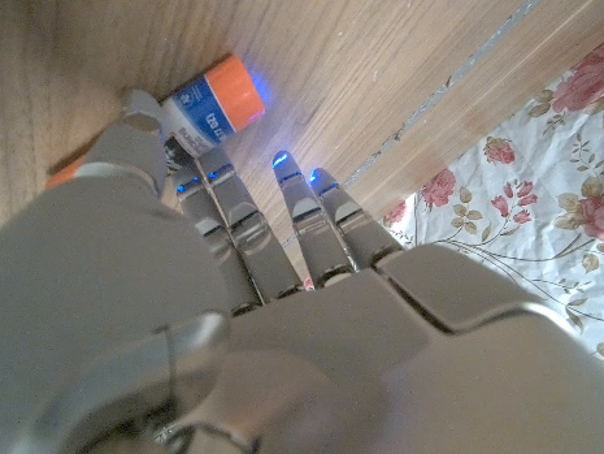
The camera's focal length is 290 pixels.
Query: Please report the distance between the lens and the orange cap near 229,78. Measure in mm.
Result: Approximately 126 mm
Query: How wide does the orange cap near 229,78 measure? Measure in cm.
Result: Approximately 1.7 cm
